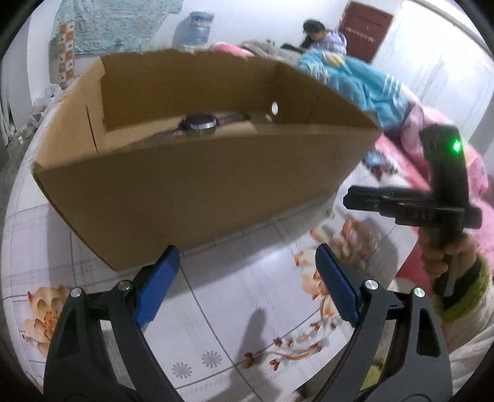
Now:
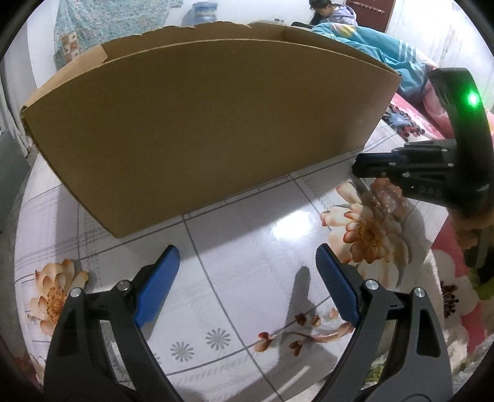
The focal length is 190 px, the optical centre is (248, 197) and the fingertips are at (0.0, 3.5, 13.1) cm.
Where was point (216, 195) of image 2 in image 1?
[206, 237]
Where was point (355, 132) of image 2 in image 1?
[331, 179]
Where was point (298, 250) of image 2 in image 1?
[276, 286]
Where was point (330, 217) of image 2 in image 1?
[303, 258]
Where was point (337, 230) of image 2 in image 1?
[309, 269]
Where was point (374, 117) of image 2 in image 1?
[349, 165]
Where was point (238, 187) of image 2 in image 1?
[225, 230]
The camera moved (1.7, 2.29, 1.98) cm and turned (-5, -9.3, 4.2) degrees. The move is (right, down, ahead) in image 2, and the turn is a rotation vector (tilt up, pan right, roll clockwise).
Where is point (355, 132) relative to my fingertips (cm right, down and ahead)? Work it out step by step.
Same point in image 1: (331, 179)
Lens distortion: too large to triangulate
Depth: about 16.7 cm
Right of the camera: about 11.2 cm
Down from the camera: about -6.8 cm
Offset = (right, down, depth) - fingertips = (11.2, -6.8, 16.7) - (0.0, 3.5, 13.1) = (11.2, -10.3, 3.6) cm
Would closing now pinch that exact spot? no
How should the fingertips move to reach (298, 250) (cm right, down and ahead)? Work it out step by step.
Same point in image 1: (276, 286)
Lens distortion: too large to triangulate
Depth: about 13.0 cm
Right of the camera: about 3.6 cm
Down from the camera: about 3.8 cm
Offset = (right, down, depth) - fingertips = (3.6, 3.8, 13.0) - (0.0, 3.5, 13.1) = (3.6, 0.3, -0.1) cm
Would closing now pinch that exact spot? maybe
